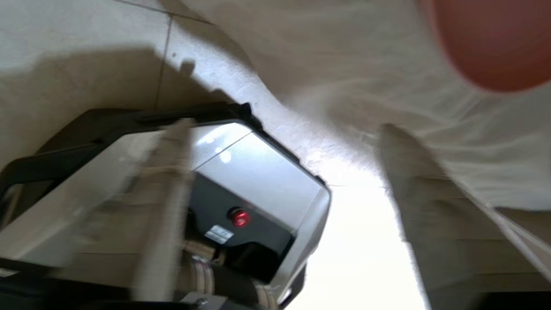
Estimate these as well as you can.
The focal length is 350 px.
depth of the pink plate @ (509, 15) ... 24 cm
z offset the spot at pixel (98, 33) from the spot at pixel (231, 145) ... 9 cm
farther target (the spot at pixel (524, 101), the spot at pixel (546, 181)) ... the spot at pixel (546, 181)
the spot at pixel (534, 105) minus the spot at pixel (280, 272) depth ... -37 cm
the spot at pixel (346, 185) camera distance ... 103 cm
